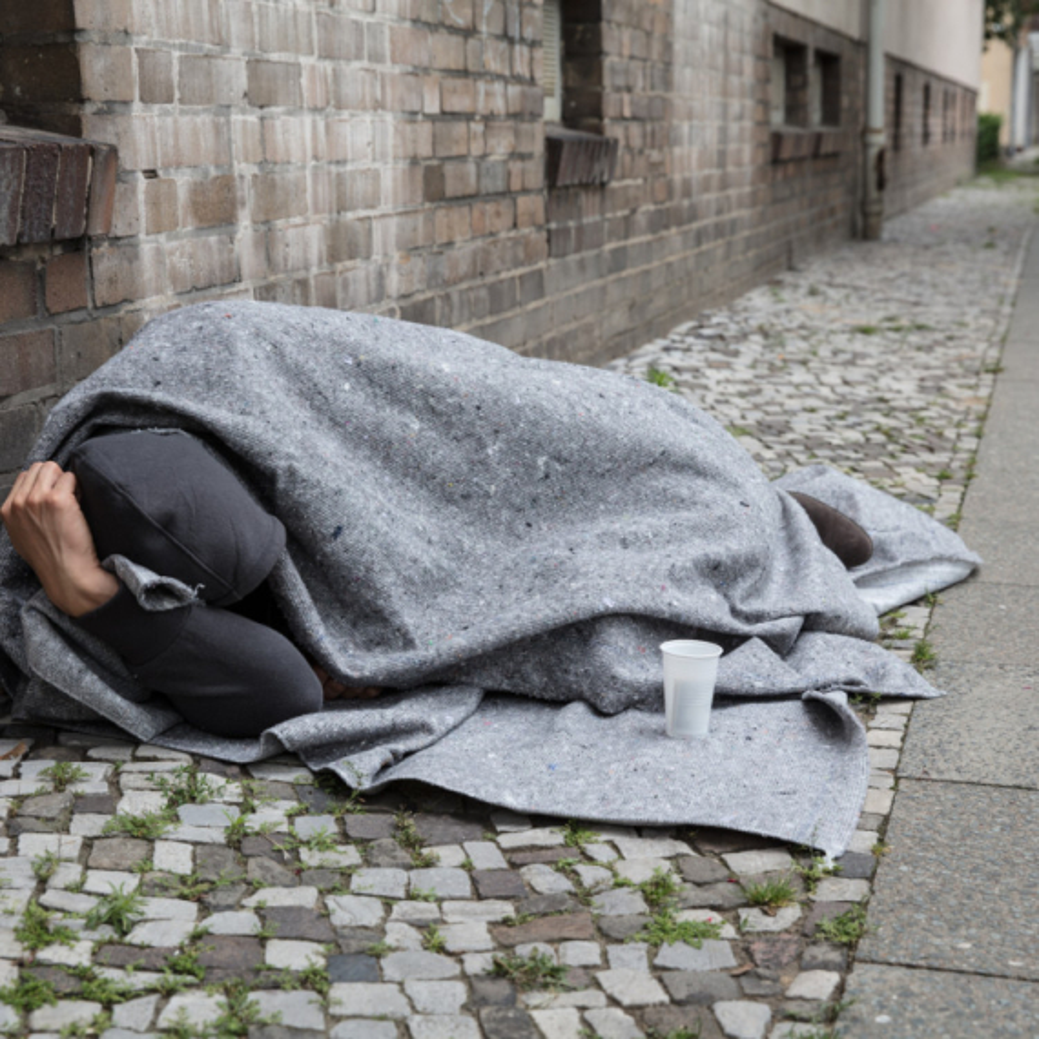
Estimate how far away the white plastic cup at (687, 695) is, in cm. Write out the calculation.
Edges: (691, 639), (691, 738)
Actual size: about 19.5 cm
Size in pixels = 738 - 639 = 99 px
Focal length: about 1400 px
Depth = focal length * actual size / size in pixels = 1400 * 19.5 / 99 = 275.8 cm
